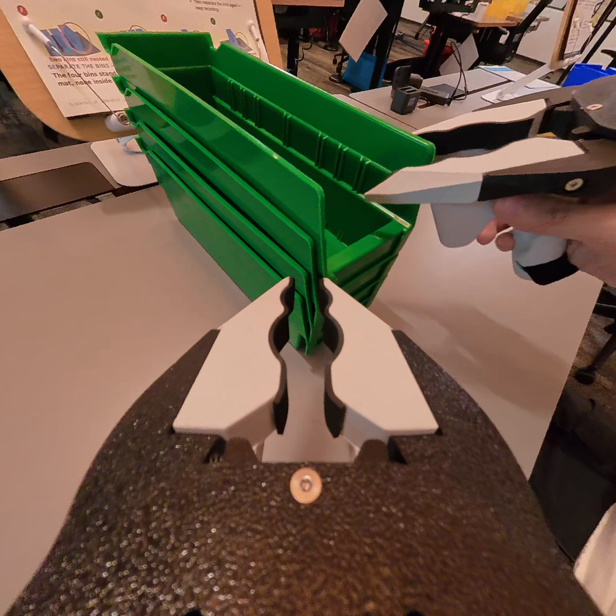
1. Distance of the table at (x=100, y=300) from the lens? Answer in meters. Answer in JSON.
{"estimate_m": 0.279}
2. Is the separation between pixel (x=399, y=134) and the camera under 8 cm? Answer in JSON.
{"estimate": false}
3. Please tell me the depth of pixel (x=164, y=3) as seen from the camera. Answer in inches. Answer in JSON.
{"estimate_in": 11.8}
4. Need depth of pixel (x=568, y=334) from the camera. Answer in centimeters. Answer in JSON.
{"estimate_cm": 33.0}
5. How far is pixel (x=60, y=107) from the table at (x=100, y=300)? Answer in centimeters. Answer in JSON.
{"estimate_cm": 20.3}
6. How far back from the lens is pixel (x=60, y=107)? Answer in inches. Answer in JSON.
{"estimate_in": 10.6}
